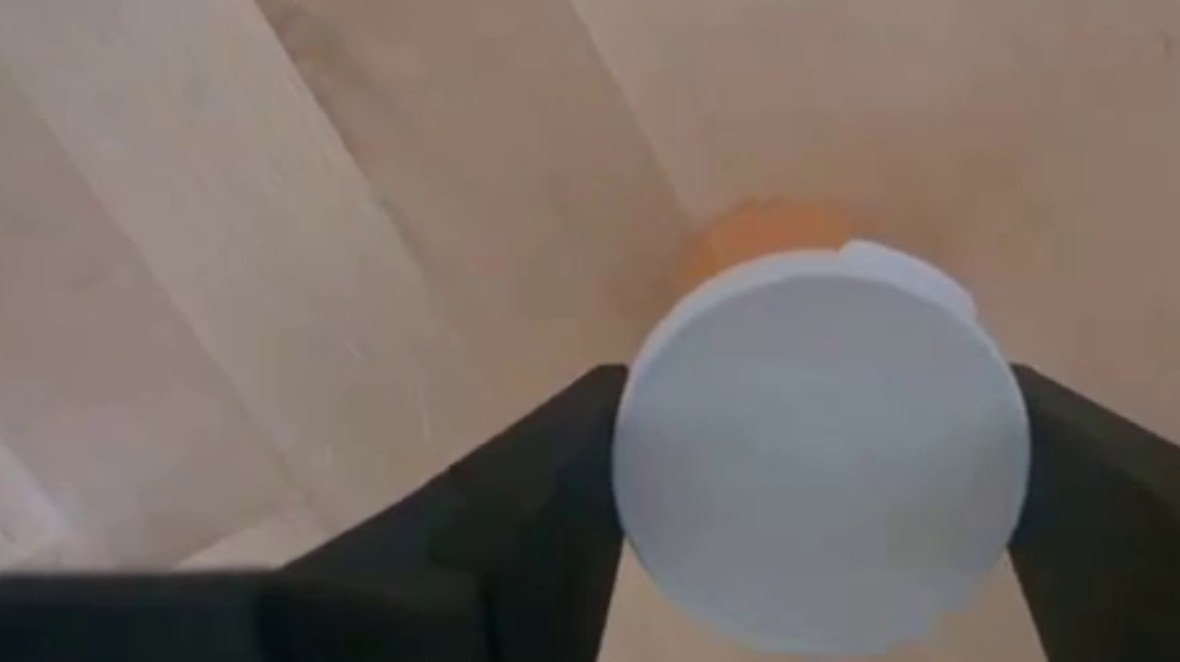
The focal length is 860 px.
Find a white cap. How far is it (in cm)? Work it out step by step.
Position in the image: (818, 447)
Endpoints: (616, 447), (1026, 447)
Span in pixels = 1026 - 616 = 410 px
Actual span: about 4.2 cm
Distance = focal length * actual span / span in pixels = 860 * 4.2 / 410 = 8.8 cm
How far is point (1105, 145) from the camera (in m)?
0.14
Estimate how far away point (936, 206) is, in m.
0.15
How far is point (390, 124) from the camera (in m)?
0.15
